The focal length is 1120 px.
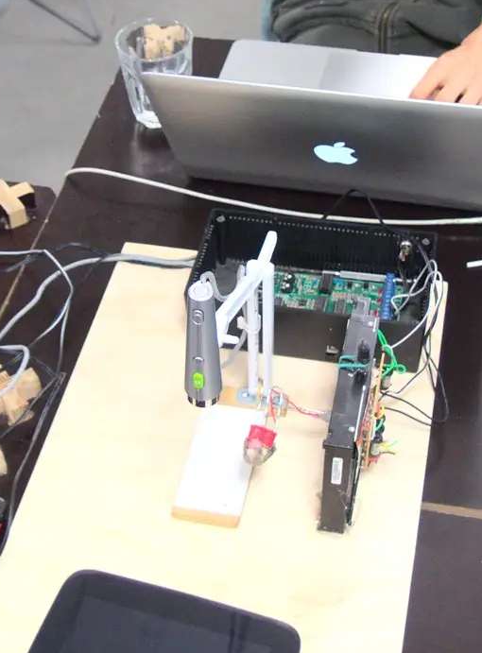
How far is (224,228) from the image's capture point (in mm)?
1088

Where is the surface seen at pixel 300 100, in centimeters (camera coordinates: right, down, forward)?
(6, -21, 104)

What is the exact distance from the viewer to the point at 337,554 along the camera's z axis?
0.92 meters

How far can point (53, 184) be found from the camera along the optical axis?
233 cm

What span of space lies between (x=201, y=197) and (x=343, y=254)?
197 mm

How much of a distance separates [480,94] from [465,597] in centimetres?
51

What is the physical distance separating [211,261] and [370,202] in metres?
0.20

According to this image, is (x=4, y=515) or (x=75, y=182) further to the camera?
(x=75, y=182)

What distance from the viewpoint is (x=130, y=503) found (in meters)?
0.96

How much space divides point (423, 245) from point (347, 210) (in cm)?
13

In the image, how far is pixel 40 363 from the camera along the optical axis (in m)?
1.07

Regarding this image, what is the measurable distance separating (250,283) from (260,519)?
21 cm

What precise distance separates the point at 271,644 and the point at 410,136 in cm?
47

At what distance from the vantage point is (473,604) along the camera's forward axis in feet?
2.94

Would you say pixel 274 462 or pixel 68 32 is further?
pixel 68 32

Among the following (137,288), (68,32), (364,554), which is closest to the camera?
(364,554)

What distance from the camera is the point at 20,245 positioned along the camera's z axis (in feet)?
3.92

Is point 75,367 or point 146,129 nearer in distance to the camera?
point 75,367

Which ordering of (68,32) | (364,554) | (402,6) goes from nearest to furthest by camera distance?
(364,554) → (402,6) → (68,32)

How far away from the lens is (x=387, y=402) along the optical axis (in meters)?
1.02

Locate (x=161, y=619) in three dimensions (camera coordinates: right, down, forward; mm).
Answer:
(-60, 214, 871)

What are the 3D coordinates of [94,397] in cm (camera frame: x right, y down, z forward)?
(-13, 6, 103)

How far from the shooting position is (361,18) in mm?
1558
